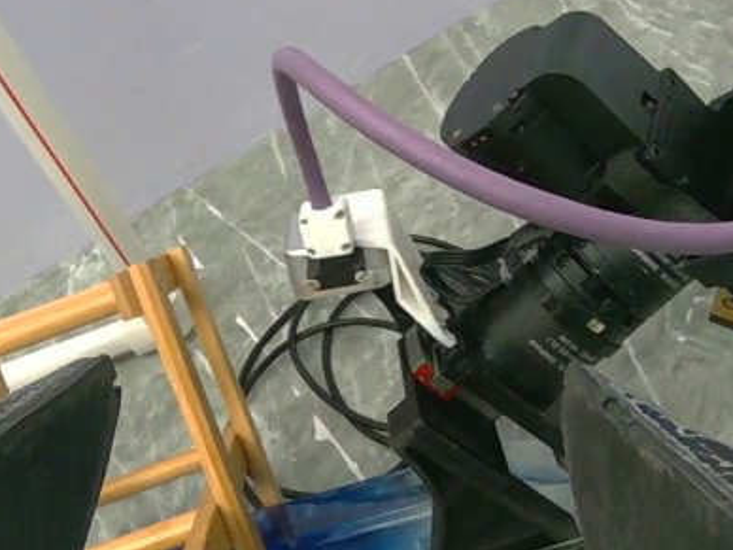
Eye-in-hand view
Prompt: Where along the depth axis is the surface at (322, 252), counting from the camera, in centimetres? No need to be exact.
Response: 32

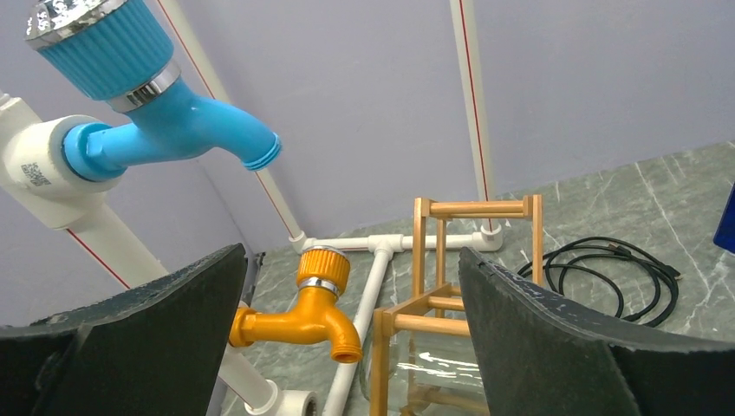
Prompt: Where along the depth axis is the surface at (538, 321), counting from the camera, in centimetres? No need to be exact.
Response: 8

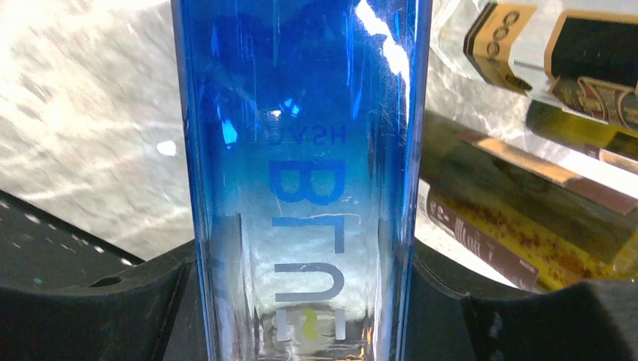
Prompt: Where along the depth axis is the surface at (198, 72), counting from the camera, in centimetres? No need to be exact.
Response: 7

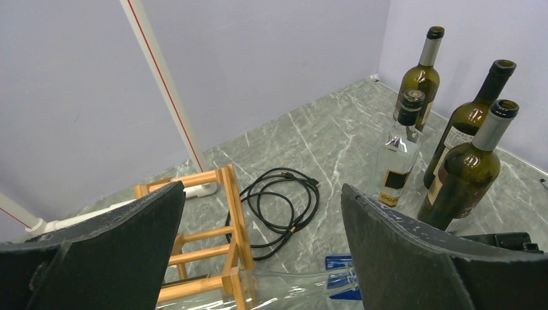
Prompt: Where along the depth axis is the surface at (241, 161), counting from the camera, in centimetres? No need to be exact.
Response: 73

